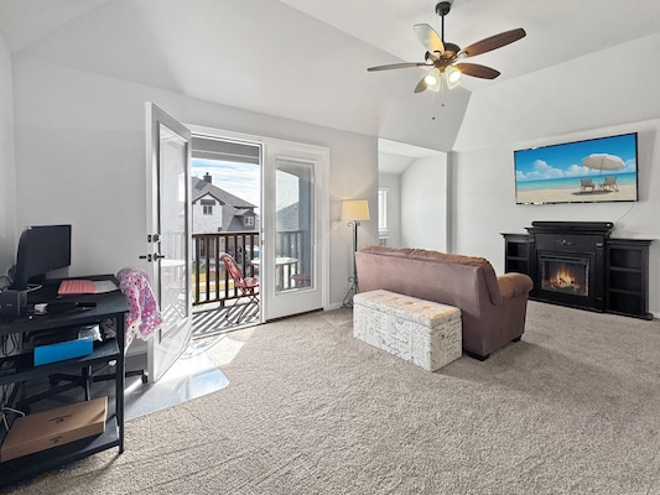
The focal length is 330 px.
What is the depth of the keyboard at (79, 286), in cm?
201.5
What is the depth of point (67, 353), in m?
1.70
